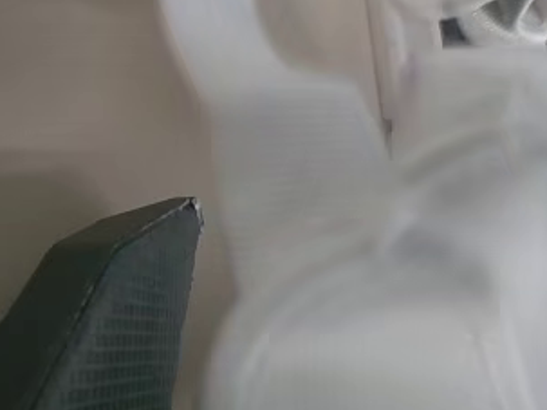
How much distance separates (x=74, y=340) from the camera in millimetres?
67

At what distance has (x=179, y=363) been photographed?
92 millimetres

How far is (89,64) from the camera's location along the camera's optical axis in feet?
0.371

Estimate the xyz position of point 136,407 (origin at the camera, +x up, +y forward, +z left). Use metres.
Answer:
(-0.021, 0.079, 0.014)

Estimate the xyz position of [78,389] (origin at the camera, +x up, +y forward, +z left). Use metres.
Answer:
(-0.016, 0.068, 0.017)

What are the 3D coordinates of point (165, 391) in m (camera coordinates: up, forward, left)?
(-0.022, 0.086, 0.012)

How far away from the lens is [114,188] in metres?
0.109

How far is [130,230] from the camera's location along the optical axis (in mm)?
83

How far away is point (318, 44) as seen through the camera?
0.203 m

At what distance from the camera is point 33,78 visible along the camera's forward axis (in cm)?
10.3

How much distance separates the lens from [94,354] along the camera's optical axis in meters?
0.070

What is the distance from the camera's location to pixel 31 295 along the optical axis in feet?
0.240
